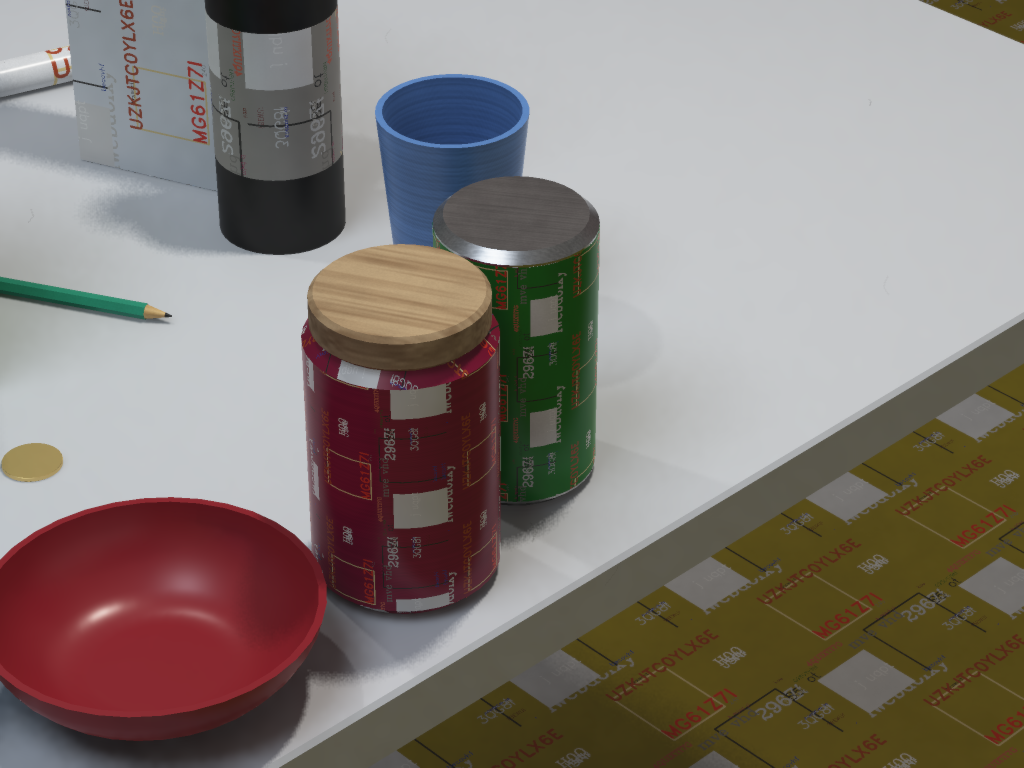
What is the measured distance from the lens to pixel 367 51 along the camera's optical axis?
1.484m

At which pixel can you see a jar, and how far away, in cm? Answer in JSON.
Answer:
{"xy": [403, 427], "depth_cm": 103.6}

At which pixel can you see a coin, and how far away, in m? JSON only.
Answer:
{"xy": [32, 462], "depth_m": 1.172}

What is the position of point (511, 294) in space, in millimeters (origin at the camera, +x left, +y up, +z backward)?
(0, 35, -1089)

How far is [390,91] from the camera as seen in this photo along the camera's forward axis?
1.225m

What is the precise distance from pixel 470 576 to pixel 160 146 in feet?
1.203

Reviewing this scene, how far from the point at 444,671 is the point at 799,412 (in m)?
0.225

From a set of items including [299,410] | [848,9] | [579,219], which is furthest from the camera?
[848,9]

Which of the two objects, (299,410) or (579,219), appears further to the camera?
(299,410)

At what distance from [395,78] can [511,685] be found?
1032mm

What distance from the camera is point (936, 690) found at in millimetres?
2396

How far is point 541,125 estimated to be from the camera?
141.7 cm

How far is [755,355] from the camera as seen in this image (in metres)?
1.243

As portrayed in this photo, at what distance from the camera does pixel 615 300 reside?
1281 millimetres

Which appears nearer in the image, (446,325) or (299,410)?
(446,325)

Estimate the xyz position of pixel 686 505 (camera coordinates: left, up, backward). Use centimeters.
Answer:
(-7.2, -5.0, -115.1)

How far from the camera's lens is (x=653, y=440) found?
1.189 m

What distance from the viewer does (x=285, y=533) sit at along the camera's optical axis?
107.6cm

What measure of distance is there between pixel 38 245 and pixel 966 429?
5.084 feet
